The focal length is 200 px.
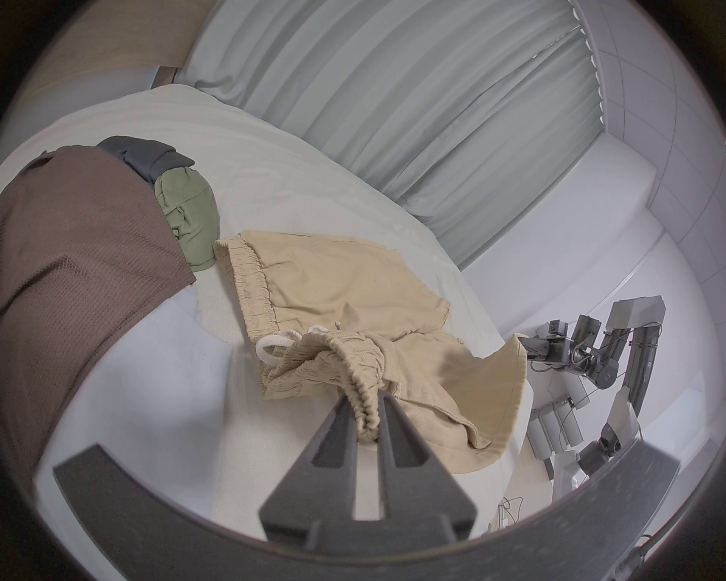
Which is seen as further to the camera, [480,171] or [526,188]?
[526,188]

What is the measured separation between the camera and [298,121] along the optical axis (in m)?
0.77

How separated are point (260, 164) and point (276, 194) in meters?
0.13

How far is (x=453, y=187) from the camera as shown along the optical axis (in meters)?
1.30

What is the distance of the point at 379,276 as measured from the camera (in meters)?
0.34

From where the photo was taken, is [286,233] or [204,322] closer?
[204,322]

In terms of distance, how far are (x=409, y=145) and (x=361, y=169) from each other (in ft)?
1.13

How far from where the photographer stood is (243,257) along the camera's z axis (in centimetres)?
17.0

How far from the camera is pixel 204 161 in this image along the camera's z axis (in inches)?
9.65

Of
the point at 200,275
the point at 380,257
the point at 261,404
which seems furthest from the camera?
the point at 380,257

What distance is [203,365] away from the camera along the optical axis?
11.1cm

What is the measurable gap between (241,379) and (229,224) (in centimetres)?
19.3

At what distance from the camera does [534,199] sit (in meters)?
1.50

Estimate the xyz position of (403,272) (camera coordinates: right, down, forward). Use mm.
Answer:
(102, -45, 481)

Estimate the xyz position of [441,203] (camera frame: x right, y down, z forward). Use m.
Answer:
(0.615, -0.689, 1.400)

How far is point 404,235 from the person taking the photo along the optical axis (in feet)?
2.63

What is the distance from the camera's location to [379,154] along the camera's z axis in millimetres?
1053

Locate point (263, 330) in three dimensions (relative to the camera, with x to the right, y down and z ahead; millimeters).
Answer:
(-89, 35, 163)

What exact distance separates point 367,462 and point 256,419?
0.11 meters

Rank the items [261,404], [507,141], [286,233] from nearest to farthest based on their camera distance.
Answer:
[261,404]
[286,233]
[507,141]

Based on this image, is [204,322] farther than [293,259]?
No

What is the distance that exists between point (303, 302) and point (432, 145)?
1.33 m

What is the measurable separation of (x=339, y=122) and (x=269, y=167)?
0.75 m
